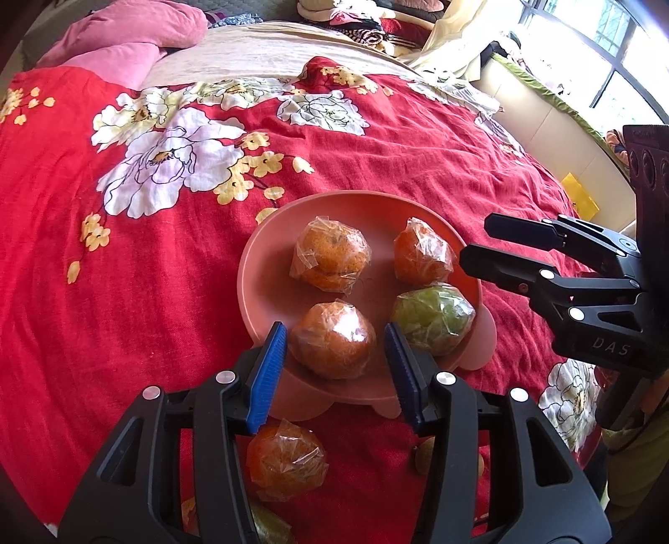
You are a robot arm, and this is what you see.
Relative position in the image: is the green fruit near (435,316) right or left of the pink bowl near (268,293)?
A) right B) left
A
Can you confirm whether the brown fruit near (333,340) is narrower than 8 centimetres?
A) Yes B) No
A
With the brown fruit near (333,340) as the goal, is the required motion of the green fruit near (435,316) to the left or to the right in the image?
A) right B) left
B
